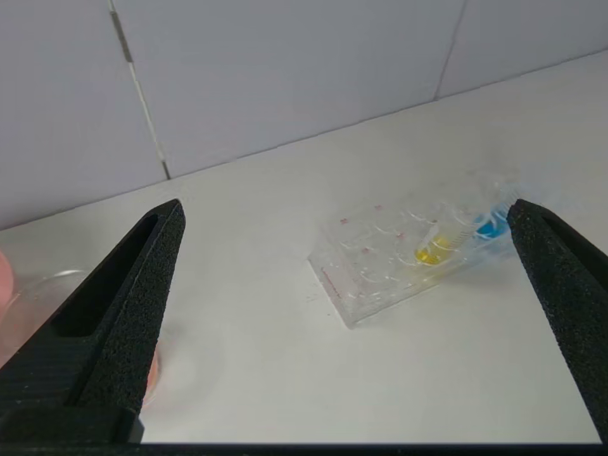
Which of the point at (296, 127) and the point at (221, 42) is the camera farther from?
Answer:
point at (296, 127)
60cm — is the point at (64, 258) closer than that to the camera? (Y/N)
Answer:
Y
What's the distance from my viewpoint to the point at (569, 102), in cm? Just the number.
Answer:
61.3
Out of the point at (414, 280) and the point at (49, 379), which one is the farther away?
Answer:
point at (414, 280)
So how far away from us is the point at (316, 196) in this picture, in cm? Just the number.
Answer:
48.8
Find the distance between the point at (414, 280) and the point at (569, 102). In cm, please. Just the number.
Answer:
44.8
